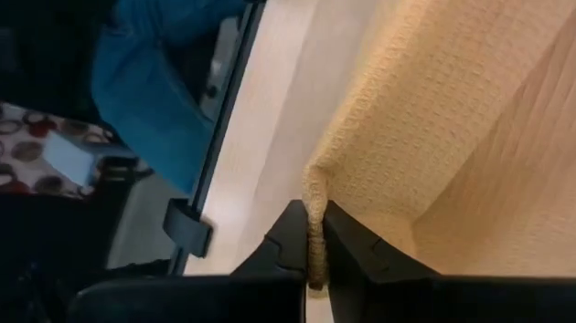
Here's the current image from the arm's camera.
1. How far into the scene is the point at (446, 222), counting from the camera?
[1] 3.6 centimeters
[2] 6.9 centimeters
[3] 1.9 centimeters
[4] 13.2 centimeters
[4] 13.2 centimeters
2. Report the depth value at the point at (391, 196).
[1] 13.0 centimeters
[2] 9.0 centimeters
[1] 13.0 centimeters
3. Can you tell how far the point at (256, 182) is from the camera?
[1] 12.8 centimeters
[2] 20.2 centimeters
[2] 20.2 centimeters
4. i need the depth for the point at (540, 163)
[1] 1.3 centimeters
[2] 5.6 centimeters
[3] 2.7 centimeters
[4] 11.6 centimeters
[4] 11.6 centimeters
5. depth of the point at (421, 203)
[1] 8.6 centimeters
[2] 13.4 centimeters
[2] 13.4 centimeters
